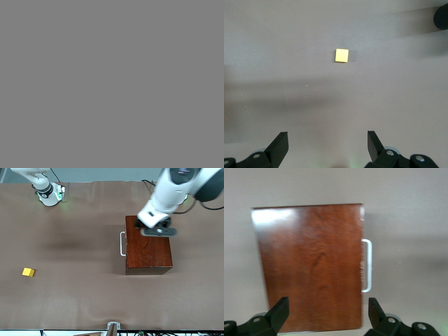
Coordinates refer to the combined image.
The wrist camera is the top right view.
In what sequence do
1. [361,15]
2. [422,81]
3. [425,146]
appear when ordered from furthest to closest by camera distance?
1. [425,146]
2. [422,81]
3. [361,15]

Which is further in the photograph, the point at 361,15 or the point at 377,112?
the point at 377,112

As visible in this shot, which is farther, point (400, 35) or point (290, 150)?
point (290, 150)

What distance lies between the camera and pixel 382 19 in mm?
554

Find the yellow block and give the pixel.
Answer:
(342, 54)

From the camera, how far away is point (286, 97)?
24.69 inches

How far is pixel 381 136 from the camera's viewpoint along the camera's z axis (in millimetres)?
651

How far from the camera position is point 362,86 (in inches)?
23.95

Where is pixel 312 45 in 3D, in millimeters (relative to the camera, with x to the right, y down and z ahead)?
(-107, -168, 581)

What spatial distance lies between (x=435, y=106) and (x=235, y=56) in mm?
932

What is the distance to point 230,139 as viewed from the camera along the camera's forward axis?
67.6cm

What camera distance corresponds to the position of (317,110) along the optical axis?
2.083ft

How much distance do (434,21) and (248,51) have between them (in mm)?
796

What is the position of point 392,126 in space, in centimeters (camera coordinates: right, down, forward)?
(26.6, 19.8, 63.9)

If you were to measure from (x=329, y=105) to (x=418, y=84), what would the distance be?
41.2cm

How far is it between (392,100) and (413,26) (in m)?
0.323

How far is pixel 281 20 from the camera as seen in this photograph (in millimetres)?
564

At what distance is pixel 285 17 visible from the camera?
1.843ft
